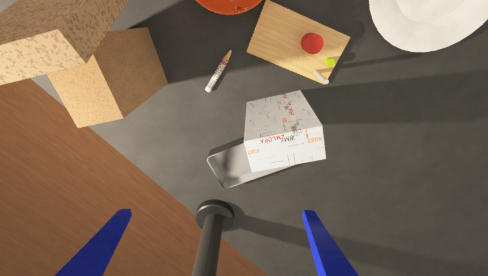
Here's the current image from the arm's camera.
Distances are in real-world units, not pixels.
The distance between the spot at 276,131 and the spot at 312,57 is 172 millimeters.
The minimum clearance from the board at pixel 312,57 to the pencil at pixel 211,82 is 23 millimeters.
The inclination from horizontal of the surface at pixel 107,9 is 90 deg.
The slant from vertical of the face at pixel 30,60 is 67 deg.
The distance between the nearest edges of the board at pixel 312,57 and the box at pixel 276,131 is 26 millimeters.
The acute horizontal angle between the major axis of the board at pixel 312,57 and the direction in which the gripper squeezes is 21 deg.
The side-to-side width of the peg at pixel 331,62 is 13 millimeters.
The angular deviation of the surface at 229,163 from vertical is 90 deg.
